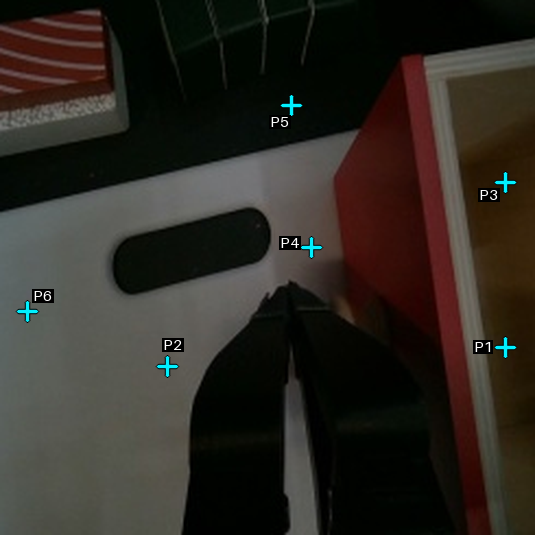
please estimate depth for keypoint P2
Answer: about 17.2 centimeters
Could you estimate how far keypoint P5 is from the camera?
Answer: about 18.5 centimeters
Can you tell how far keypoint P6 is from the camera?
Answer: about 16.7 centimeters
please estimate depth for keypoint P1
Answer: about 18.9 centimeters
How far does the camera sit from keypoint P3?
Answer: about 19.3 centimeters
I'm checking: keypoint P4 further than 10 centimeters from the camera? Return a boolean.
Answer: true
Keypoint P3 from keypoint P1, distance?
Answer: about 7.1 centimeters
